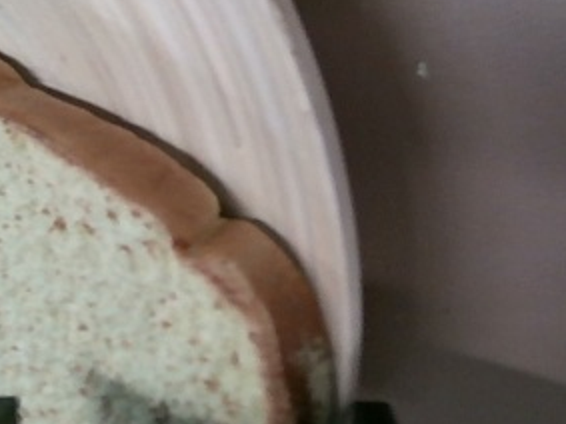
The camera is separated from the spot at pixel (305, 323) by 14.3 cm.
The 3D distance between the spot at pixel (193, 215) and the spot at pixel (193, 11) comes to 3.9 cm.
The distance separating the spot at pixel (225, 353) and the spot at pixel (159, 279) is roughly 1.9 cm.
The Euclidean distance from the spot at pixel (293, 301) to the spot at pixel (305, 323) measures 0.5 cm.
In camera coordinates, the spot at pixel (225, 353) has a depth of 14.3 cm.
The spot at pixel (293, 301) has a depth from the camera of 14.3 cm.
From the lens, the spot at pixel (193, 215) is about 14.8 cm away.
